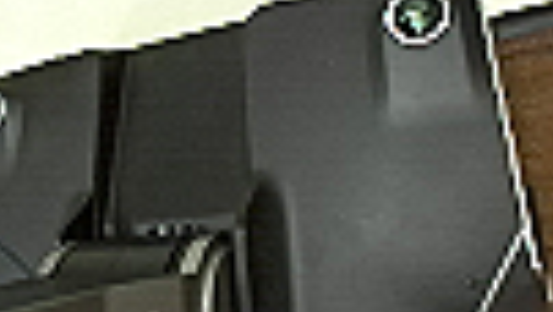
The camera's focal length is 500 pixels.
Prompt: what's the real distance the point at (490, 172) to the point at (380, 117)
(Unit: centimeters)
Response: About 9.9cm.

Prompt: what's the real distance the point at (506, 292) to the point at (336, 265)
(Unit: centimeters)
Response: About 13.1cm.

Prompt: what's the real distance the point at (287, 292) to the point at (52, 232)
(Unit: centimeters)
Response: About 28.8cm.

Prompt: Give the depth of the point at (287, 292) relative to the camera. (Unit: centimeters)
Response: About 44.2cm.

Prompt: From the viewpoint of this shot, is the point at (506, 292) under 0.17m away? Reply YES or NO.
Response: NO.

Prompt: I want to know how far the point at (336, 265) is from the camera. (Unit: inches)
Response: About 17.3in.

